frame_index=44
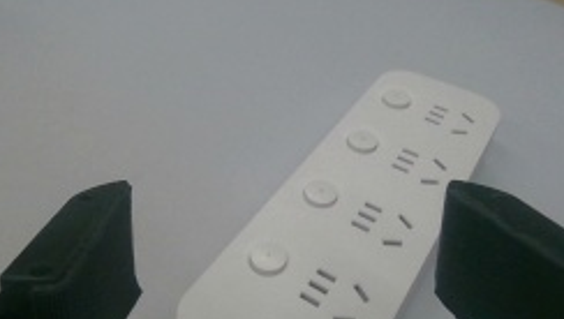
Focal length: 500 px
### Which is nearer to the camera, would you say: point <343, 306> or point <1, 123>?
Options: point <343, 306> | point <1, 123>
point <343, 306>

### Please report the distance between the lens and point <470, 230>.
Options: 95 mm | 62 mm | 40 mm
95 mm

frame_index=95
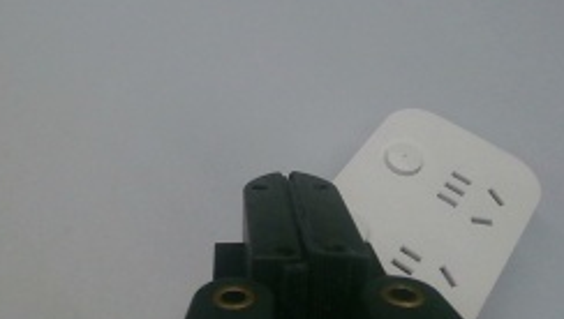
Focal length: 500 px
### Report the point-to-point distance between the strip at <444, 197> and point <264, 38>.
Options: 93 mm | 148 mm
148 mm

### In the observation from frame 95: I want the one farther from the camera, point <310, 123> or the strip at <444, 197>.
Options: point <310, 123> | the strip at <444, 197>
point <310, 123>

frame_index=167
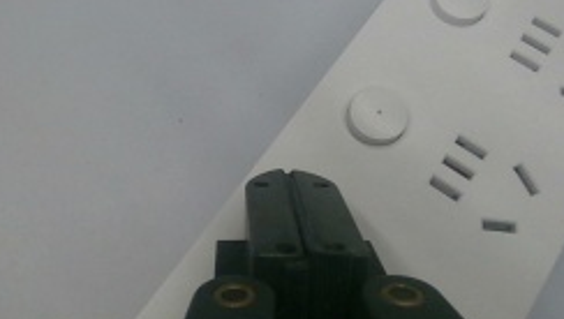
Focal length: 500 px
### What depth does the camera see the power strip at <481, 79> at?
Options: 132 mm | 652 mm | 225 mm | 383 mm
132 mm

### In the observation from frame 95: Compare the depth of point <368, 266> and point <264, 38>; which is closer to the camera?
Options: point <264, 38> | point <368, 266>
point <368, 266>

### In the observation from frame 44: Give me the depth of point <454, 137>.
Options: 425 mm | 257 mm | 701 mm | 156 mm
257 mm

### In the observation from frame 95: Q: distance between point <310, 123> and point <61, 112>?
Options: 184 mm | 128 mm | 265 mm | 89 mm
128 mm

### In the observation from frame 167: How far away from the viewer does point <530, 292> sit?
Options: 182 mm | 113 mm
113 mm

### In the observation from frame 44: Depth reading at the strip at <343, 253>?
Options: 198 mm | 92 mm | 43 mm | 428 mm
198 mm

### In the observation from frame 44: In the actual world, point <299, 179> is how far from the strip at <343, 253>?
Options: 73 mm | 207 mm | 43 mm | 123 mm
43 mm

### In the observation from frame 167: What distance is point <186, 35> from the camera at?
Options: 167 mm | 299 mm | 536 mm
167 mm

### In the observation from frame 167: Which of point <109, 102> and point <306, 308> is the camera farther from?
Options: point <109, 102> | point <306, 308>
point <109, 102>

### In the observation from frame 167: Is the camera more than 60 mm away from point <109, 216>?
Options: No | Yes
Yes

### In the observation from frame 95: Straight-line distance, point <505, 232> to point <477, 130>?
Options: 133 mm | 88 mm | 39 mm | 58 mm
88 mm

